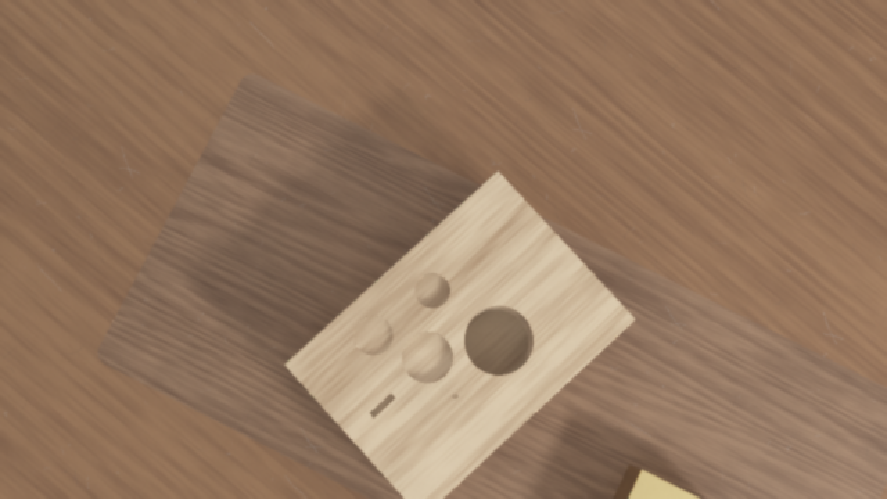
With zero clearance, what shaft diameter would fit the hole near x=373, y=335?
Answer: 28 mm
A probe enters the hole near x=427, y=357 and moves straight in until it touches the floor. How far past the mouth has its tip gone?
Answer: 7 mm
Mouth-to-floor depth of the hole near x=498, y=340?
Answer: 44 mm
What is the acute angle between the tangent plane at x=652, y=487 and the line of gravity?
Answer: 90°
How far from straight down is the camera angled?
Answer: 6°
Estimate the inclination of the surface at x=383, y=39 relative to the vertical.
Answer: 90°
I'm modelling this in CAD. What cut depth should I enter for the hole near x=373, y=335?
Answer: 3 mm
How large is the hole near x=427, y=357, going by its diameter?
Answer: 36 mm
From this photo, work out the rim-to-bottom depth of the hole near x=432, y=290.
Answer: 8 mm
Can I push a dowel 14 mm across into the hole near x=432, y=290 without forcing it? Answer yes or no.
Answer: yes
